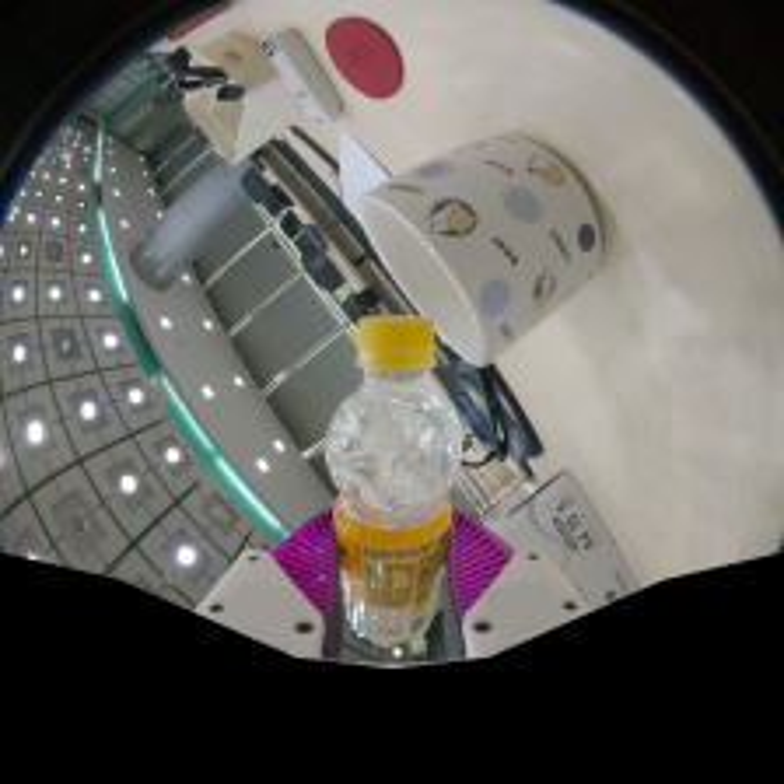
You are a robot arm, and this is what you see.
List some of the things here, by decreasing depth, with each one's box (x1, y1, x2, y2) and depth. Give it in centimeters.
1. gray cylinder: [130, 161, 256, 290], 308.7 cm
2. black eyeglasses: [438, 343, 542, 469], 42.4 cm
3. white box: [483, 472, 637, 609], 34.6 cm
4. white patterned bucket: [360, 133, 602, 368], 8.4 cm

